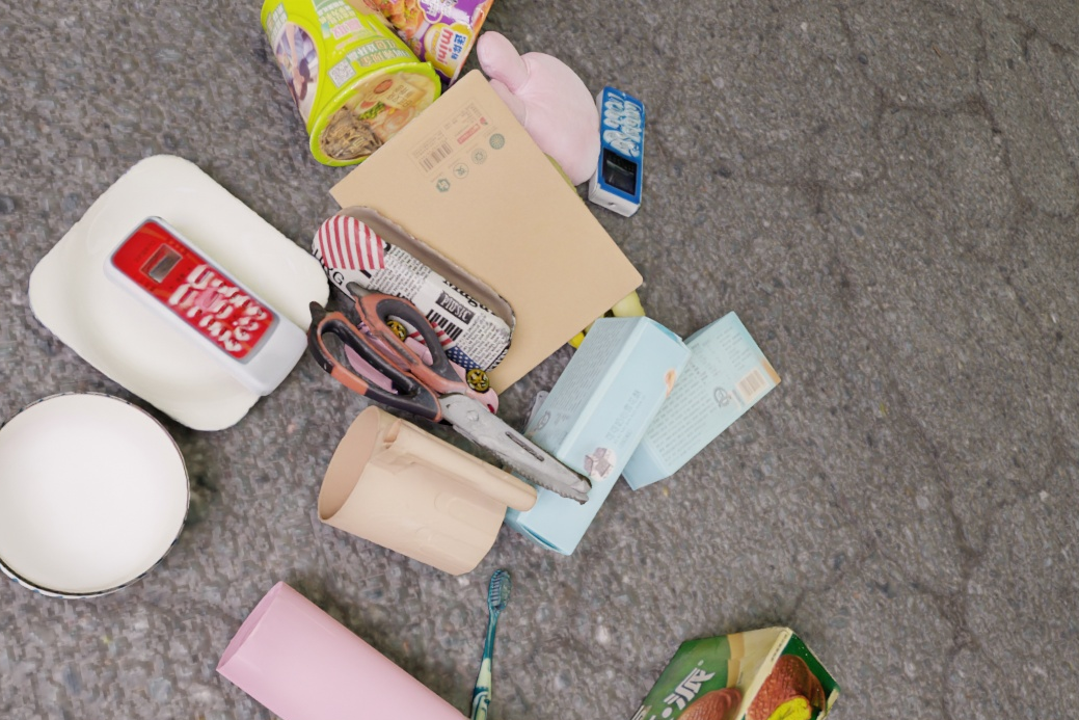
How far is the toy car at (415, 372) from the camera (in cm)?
69.1
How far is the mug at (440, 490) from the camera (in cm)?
62.6
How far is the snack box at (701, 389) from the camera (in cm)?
79.7
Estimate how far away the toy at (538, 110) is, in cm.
81.2
